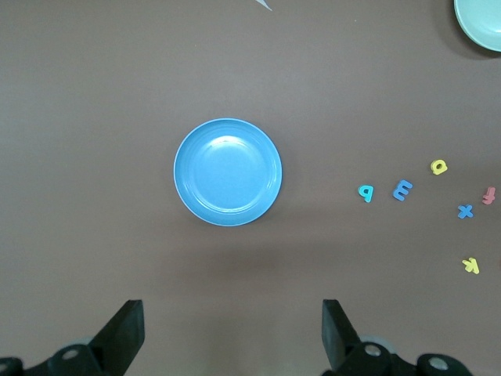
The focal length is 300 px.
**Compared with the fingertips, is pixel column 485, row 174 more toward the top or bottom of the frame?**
top

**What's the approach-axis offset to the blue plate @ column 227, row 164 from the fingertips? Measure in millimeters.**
413 mm

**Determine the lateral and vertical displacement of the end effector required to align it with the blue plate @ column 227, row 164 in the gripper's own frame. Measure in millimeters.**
left 38 mm, up 77 mm

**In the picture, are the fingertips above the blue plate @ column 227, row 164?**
no

